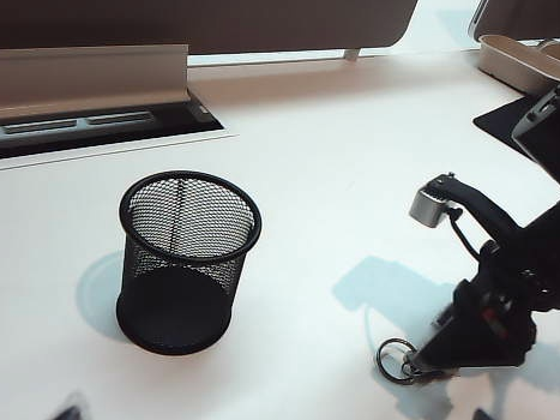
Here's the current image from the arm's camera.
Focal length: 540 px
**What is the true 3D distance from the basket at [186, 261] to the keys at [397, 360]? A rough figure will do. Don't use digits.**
one hundred ninety-eight millimetres

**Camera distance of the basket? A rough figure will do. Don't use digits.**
three hundred twenty-six millimetres

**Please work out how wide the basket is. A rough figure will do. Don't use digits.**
seventy-seven millimetres

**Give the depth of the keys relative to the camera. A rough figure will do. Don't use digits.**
four hundred thirty-four millimetres

